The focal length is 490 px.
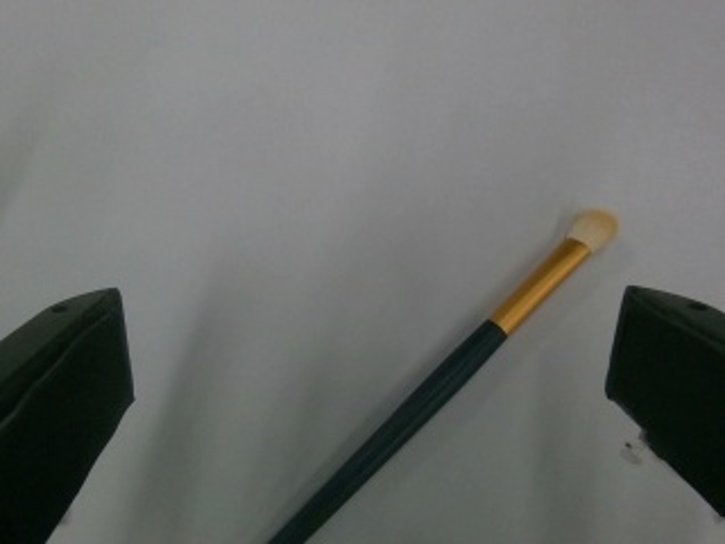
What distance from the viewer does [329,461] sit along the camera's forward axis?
131 mm

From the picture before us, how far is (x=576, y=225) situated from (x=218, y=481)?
0.126 m

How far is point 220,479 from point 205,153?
91 millimetres

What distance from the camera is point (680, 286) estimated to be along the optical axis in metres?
0.157

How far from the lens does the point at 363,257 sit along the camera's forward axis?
142 millimetres

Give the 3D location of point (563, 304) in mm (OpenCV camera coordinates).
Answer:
(58, 10, 150)

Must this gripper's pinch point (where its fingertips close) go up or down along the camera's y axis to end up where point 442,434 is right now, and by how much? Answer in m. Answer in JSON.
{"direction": "down", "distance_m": 0.037}

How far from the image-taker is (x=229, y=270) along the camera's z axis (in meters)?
0.135

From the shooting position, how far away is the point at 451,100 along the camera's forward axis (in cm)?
15.6

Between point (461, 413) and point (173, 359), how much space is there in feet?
0.263

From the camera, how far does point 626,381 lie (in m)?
0.091

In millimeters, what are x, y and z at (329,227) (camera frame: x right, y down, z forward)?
(-10, -13, 142)

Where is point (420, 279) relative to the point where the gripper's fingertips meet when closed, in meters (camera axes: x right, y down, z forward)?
(0.017, -0.005, 0.030)

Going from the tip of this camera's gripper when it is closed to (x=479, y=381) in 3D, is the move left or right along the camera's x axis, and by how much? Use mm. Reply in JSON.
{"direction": "right", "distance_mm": 33}

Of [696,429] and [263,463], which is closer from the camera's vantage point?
[696,429]

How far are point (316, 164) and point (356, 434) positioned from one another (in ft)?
0.255

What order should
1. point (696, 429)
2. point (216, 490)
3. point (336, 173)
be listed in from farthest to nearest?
point (336, 173)
point (216, 490)
point (696, 429)

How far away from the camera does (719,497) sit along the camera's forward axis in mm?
75

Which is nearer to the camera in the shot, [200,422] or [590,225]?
[200,422]

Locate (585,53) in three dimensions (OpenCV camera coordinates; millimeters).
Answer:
(73, -72, 167)

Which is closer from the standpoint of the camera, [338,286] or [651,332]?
[651,332]

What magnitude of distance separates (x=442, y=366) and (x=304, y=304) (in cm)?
4.2

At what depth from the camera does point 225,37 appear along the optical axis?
0.485ft

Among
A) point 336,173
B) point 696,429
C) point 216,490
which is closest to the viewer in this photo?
point 696,429

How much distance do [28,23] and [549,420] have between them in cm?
19.2

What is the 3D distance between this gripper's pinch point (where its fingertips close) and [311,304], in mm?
27

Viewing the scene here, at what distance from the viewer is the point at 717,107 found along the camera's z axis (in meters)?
0.171
